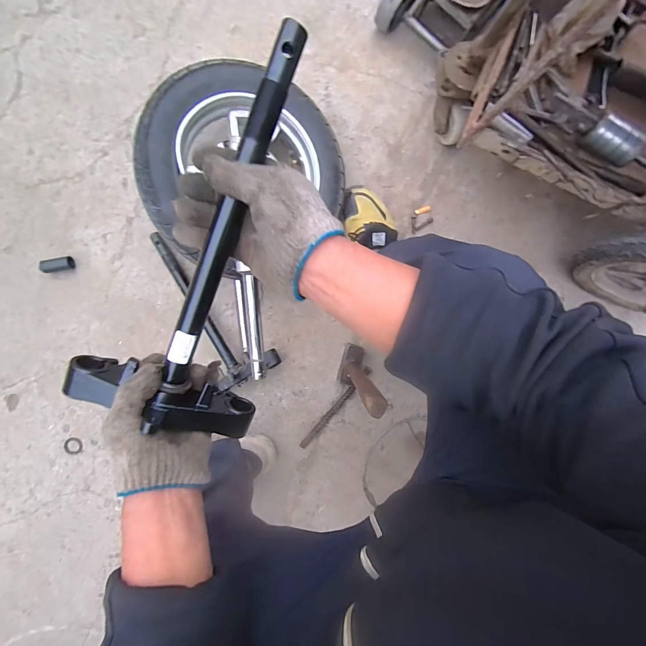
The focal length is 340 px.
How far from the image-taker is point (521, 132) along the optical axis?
0.559 metres

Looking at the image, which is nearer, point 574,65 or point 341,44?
point 574,65

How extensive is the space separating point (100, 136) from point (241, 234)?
0.665 metres

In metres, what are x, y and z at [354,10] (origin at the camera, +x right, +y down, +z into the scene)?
(0.070, -0.693, 0.766)

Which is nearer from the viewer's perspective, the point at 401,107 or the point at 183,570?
the point at 183,570

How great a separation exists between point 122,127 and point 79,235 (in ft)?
0.824

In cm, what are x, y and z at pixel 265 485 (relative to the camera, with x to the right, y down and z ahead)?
(-13.3, 37.7, 78.8)

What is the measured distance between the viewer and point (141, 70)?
29.55 inches

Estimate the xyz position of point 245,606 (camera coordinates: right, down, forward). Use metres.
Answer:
(-0.075, 0.274, 0.329)

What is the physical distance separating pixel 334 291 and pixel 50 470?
889mm

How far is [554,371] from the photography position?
22.9 cm

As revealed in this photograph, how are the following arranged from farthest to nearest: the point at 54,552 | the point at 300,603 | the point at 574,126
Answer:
the point at 54,552, the point at 574,126, the point at 300,603

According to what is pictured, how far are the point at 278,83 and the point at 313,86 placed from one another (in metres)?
0.584

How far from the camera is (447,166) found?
2.588 ft

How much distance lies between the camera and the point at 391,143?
0.776 metres

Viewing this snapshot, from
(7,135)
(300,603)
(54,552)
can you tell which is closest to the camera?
(300,603)

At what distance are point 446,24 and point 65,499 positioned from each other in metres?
1.386

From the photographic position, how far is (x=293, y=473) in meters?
0.804

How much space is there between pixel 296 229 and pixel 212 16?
0.818 metres

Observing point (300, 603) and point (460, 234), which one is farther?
point (460, 234)

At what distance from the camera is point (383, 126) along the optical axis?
77.6 centimetres

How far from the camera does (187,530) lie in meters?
0.310

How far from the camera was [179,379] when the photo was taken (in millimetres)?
342
